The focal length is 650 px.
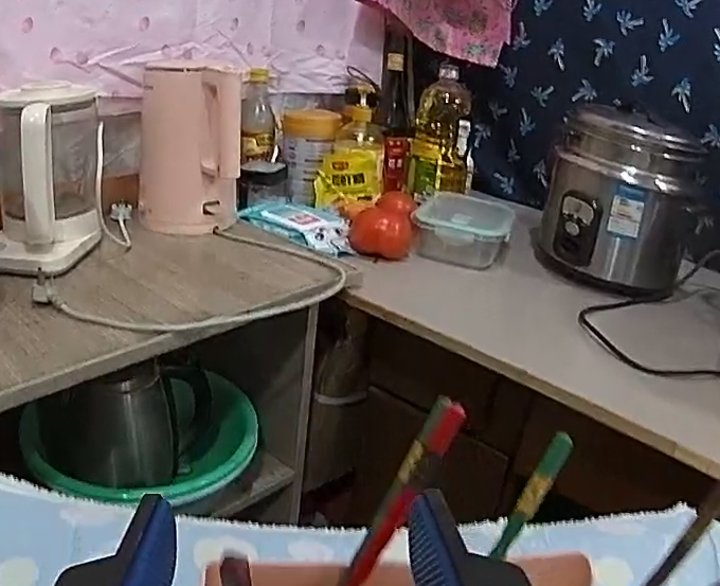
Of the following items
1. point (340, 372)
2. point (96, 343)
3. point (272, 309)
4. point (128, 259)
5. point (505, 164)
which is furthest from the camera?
point (505, 164)

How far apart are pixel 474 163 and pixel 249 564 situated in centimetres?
128.2

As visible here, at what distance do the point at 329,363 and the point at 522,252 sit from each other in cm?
37.7

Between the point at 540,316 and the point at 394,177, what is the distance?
44.2 cm

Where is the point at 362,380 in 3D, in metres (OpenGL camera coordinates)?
(0.005, -0.142, -1.053)

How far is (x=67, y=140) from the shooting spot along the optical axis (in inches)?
29.04

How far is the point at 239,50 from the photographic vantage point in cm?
107.6

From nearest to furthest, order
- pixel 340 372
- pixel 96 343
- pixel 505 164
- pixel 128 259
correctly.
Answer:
1. pixel 96 343
2. pixel 128 259
3. pixel 340 372
4. pixel 505 164

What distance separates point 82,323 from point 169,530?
0.584 m

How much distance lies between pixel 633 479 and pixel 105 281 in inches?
27.05

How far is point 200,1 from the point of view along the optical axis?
97.0 cm

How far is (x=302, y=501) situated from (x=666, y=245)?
2.494ft

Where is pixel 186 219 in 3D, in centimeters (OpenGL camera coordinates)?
(-24.7, 10.7, -91.4)

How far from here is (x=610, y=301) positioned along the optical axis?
0.936 metres

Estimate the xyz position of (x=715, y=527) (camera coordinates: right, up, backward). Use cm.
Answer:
(32.8, -20.3, -50.2)

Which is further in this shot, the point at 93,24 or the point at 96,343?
the point at 93,24

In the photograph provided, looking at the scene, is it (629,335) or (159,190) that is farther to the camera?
(159,190)

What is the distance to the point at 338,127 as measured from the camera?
1.080 metres

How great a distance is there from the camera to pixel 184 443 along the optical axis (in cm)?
91.1

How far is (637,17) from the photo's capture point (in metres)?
1.053

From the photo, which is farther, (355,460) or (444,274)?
(355,460)

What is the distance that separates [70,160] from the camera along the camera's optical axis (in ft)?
2.460

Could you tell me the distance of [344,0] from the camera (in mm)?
1206
